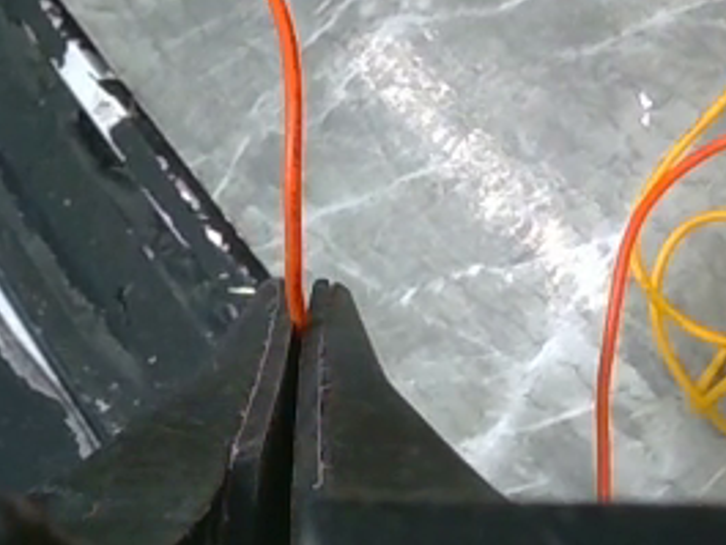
Q: I'd like to know the distance between pixel (461, 406) and pixel (398, 187). (in m)
A: Looks like 0.050 metres.
Q: Depth estimate for pixel (299, 362), please. (in m)
A: Its depth is about 0.118 metres.
Q: Now find how far pixel (86, 393) is from pixel (708, 26). (in m)
A: Best guess: 0.176 metres.
Q: From the camera, how far is pixel (461, 406), in m?
A: Somewhere near 0.236 metres.
Q: Straight-line distance, pixel (299, 362) to pixel (469, 212), in m?
A: My estimate is 0.122 metres.
Q: What's the camera's distance to pixel (708, 26), in m?
A: Pixel (708, 26) sits about 0.210 metres away.
